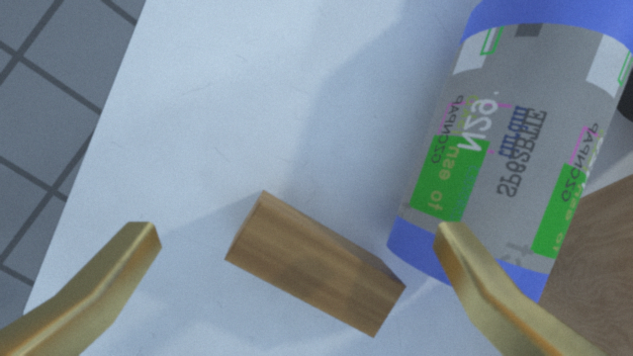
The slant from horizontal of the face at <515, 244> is 10°.
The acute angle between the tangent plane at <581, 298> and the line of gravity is 0°.
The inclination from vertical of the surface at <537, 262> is 80°.
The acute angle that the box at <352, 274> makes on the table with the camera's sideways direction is 32°.
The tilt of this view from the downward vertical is 10°.
